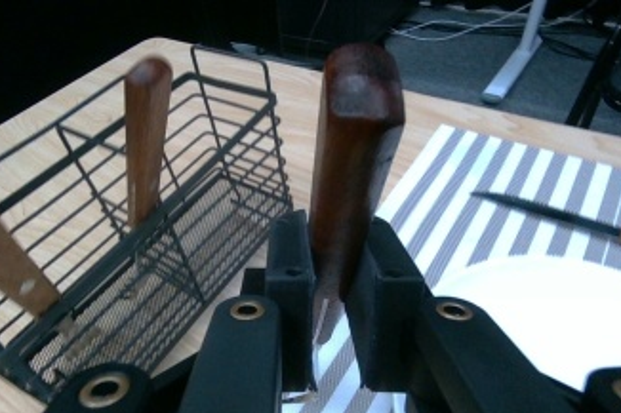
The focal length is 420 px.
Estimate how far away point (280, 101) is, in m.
0.496
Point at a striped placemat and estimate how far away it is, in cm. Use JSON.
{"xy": [458, 231], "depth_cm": 33.1}
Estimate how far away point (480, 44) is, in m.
1.712
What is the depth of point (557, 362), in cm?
25.1
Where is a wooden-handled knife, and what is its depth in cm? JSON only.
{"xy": [147, 80], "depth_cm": 14.1}
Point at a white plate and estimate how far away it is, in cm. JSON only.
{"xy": [587, 318], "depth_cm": 26.4}
